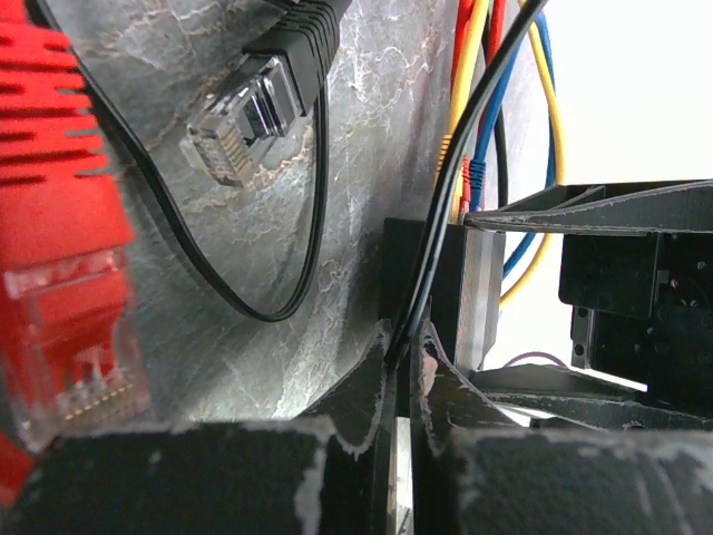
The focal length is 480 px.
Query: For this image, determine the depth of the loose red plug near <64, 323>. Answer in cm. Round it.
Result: It's 6 cm away.
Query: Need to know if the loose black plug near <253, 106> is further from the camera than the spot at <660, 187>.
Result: No
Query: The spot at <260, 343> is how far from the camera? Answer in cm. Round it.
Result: Depth: 13 cm.
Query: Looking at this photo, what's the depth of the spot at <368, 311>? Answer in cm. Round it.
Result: 19 cm.
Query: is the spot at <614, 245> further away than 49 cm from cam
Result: No
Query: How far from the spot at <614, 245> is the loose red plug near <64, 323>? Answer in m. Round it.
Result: I get 0.22 m.
